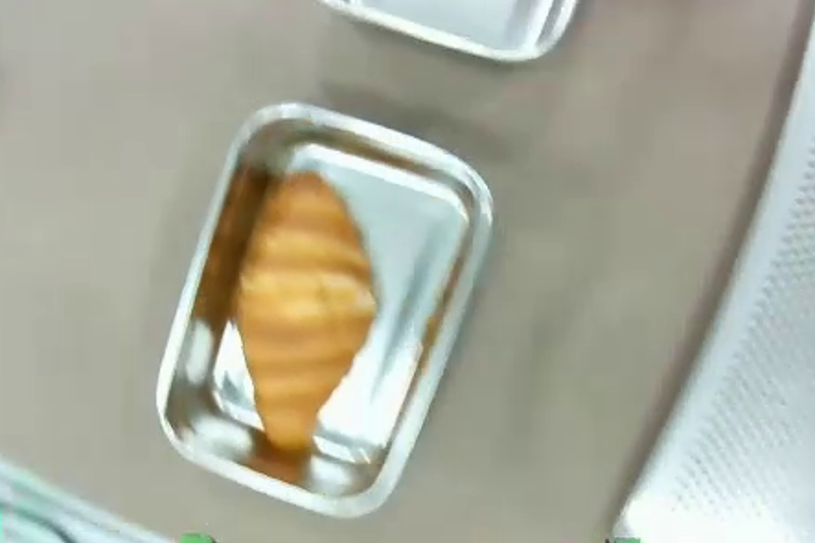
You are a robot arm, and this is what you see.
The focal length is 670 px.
how wide would u say the metal tin at (420, 203) is
(Unit: inches)
I'd put it at 5.2 inches.
Along the viewing direction, how far away is the golden croissant-shaped bread at (306, 308), in inches?
Its depth is about 12.7 inches.
Set the gripper width for the golden croissant-shaped bread at (306, 308): how wide is it, in inches?
Around 2.8 inches, I'd say.
Guess how far the metal tin at (420, 203) is from the lens. (Unit: inches)
13.6 inches or so.
how far is the metal tin at (420, 203) from the golden croissant-shaped bread at (306, 308) in real life
(Unit: inches)
My estimate is 3.3 inches.
Give the true size of the metal tin at (420, 203) along its longest axis. (Unit: inches)
Somewhere around 7.3 inches.
